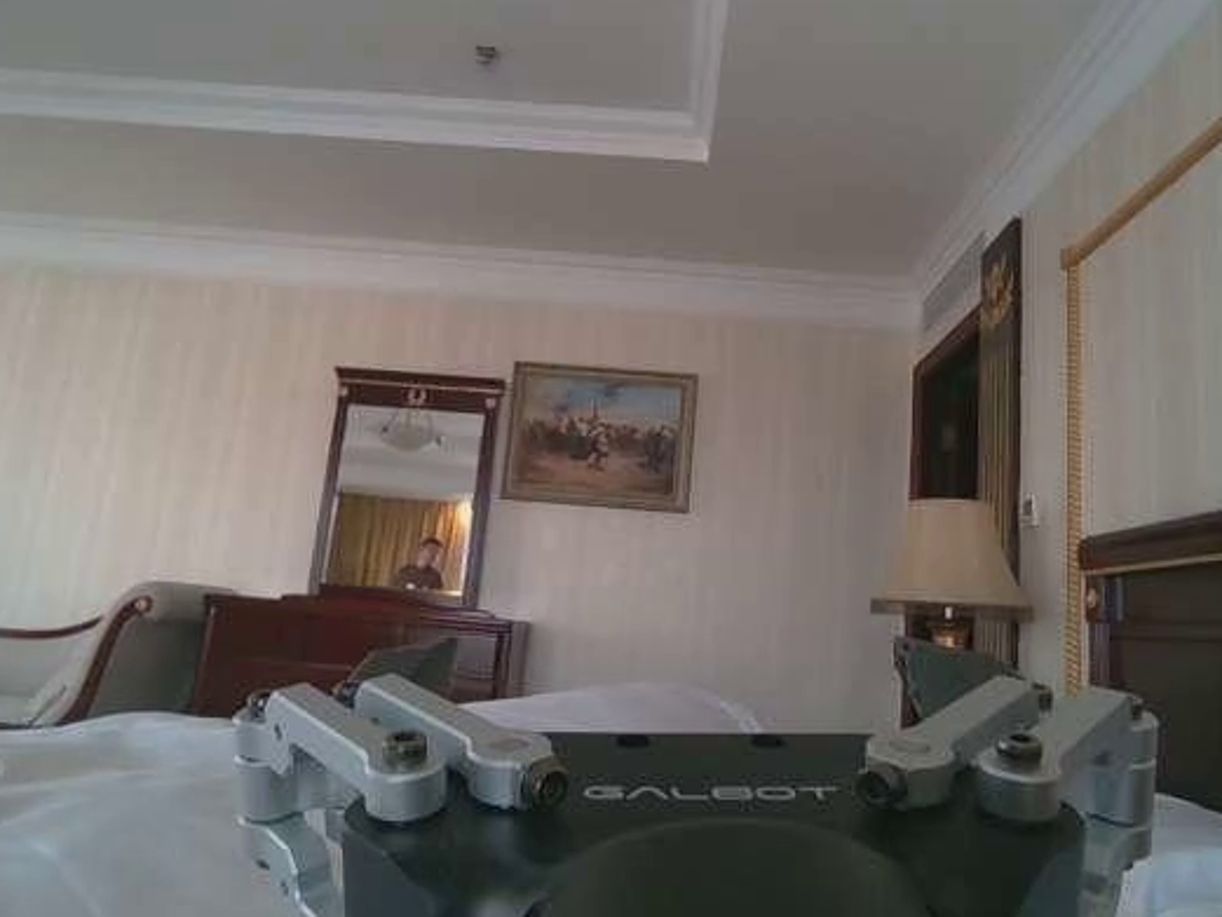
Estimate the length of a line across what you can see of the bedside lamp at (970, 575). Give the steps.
Physical size ≈ 34.3 cm
Edges: (900, 551), (1026, 595)
Size in the image = √((1026 - 900)² + (595 - 551)²) = 133 px
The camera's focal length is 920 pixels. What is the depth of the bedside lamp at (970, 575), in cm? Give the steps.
Depth = focal length · physical size / size in the image = 920 · 34.3 / 133 = 237.3 cm
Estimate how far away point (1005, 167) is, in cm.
296.5
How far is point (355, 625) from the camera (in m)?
3.36
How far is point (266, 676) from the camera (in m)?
3.29
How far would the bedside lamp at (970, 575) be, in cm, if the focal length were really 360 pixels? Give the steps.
Depth = focal length · physical size / size in the image = 360 · 34.3 / 133 = 92.8 cm
